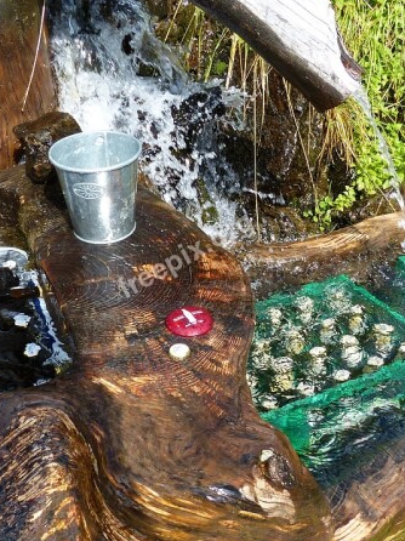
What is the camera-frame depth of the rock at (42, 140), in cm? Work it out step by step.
Opposite edges: (22, 155), (81, 130)
Physical size parallel to the image plane ≈ 24.7 cm
Size in pixels = √((81 − 22)² + (155 − 130)²) = 64 px
Focal length ≈ 710 px
Depth = focal length × physical size / size in pixels = 710 × 24.7 / 64 = 274.0 cm
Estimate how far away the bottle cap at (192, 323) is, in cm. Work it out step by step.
Opposite edges: (165, 322), (213, 322)
Physical size parallel to the image plane ≈ 14.6 cm
Size in pixels = 213 − 165 = 48 px
Depth = focal length × physical size / size in pixels = 710 × 14.6 / 48 = 216.0 cm
